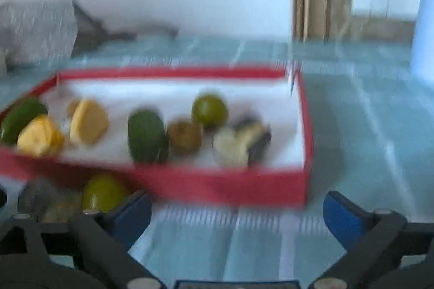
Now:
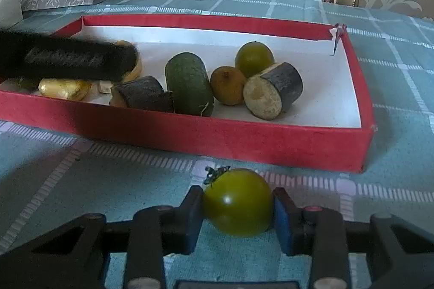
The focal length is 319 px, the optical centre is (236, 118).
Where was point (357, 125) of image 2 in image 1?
[301, 163]
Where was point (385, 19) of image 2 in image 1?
[351, 50]
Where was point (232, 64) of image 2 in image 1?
[189, 114]
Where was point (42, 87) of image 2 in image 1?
[20, 141]
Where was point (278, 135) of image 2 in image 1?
[219, 180]
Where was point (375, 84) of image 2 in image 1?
[333, 119]
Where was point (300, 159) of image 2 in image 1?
[244, 200]
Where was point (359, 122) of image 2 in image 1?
[302, 160]
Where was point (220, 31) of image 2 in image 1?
[183, 81]
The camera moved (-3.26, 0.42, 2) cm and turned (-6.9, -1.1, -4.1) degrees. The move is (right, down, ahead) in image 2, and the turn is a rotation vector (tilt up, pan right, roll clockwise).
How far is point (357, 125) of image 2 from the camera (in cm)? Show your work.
Same point in image 1: (301, 163)
Lens distortion: too large to triangulate
Depth ≈ 21.0 cm
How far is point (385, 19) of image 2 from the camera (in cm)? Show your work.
Same point in image 1: (351, 50)
Lens distortion: too large to triangulate
Depth ≈ 51.0 cm
